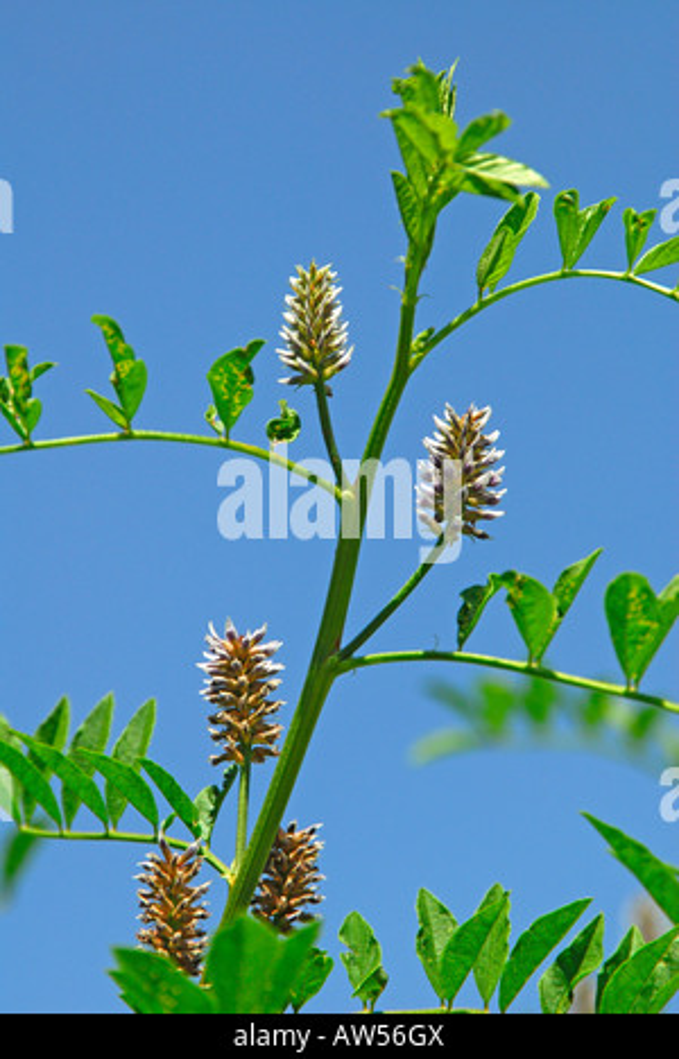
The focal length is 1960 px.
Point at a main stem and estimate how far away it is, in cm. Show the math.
Position in the image: (327, 627)
Endpoints: (227, 922), (417, 265)
Apparent span = sqrt((417 - 227)^2 + (922 - 265)^2) = 684 px
Actual span ≈ 21.4 cm
Distance = focal length * actual span / apparent span = 1960 * 21.4 / 684 = 61.3 cm
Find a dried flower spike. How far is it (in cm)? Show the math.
Position in the image: (243, 695)
Endpoints: (229, 621), (247, 761)
Apparent span = sqrt((247 - 229)^2 + (761 - 621)^2) = 141 px
Actual span ≈ 4.7 cm
Distance = focal length * actual span / apparent span = 1960 * 4.7 / 141 = 65.3 cm
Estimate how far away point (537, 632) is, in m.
0.59
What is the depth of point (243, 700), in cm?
65.3
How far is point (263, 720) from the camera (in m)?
0.65
